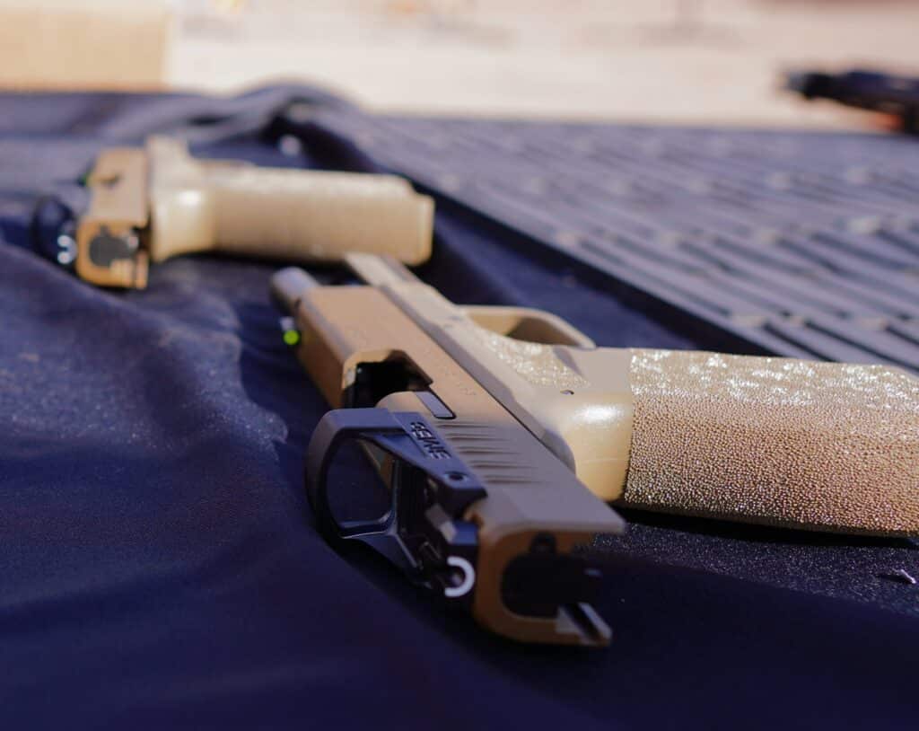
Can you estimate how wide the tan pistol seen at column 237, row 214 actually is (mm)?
It measures about 34 mm.

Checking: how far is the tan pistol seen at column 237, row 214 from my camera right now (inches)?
Estimated at 23 in.

